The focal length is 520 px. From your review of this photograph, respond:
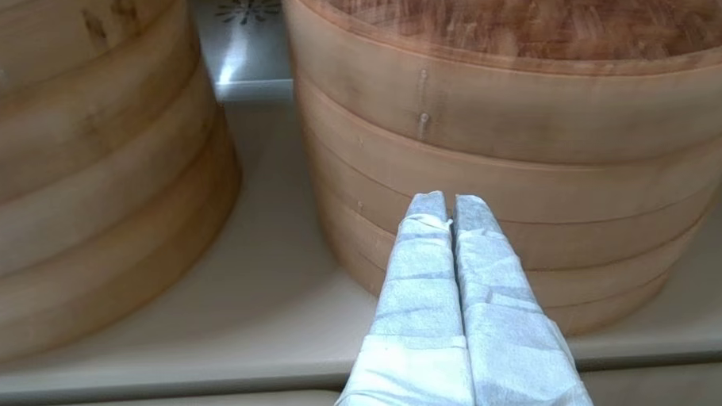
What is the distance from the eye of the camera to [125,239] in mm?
309

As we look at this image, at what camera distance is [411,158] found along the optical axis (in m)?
0.247

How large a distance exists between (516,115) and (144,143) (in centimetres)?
20.1

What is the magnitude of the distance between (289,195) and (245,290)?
0.288ft

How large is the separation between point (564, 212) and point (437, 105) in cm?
7.9

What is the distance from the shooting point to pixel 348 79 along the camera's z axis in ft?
0.795

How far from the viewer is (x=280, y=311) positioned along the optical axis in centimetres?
33.5

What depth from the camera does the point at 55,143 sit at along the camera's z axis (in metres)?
0.257

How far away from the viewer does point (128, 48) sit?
10.79 inches

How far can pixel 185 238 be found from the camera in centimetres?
34.8

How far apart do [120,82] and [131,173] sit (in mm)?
50

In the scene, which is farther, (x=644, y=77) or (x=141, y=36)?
(x=141, y=36)

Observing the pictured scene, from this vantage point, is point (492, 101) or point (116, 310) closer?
point (492, 101)

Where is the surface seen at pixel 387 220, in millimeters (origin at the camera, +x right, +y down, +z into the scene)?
(15, 10, 284)

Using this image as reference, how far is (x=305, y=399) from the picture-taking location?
31.1 centimetres

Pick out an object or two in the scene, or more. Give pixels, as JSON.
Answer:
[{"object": "lid", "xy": [545, 0]}]

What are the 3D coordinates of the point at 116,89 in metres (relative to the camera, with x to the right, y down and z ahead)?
(-0.121, -0.056, 0.272)
